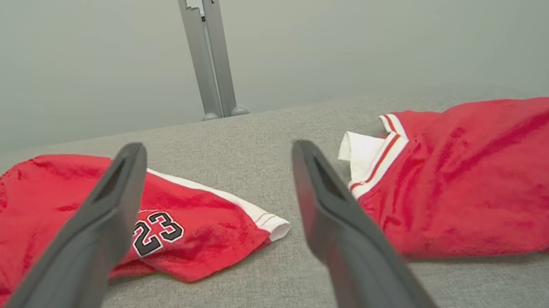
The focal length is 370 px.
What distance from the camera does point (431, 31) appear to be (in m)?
0.763

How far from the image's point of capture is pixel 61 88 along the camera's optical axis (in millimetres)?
734

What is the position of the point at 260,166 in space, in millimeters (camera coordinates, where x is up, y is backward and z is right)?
(-12, -375, -15)

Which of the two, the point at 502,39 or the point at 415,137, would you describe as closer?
the point at 415,137

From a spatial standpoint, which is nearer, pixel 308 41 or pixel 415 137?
pixel 415 137

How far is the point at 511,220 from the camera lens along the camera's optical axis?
0.891ft

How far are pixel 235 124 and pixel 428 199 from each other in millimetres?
254

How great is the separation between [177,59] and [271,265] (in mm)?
571

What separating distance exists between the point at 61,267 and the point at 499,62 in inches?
36.06

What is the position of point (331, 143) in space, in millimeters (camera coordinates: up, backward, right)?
(12, -404, 58)

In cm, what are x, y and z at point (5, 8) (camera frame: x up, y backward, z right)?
(29.2, -63.5, -53.5)

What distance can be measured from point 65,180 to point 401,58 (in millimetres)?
674

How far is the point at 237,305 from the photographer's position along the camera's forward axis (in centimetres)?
25.1

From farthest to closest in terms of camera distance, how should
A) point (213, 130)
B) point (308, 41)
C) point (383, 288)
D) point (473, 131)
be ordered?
point (308, 41)
point (213, 130)
point (473, 131)
point (383, 288)

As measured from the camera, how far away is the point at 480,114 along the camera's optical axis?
0.358m

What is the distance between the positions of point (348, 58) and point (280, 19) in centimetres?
16.2

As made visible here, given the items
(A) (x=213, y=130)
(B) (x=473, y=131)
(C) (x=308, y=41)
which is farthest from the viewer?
(C) (x=308, y=41)

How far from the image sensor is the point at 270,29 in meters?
0.730

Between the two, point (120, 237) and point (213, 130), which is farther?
point (213, 130)

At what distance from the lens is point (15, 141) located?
78.4cm

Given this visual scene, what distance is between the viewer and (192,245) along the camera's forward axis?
27.2cm

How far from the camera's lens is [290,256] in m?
0.281
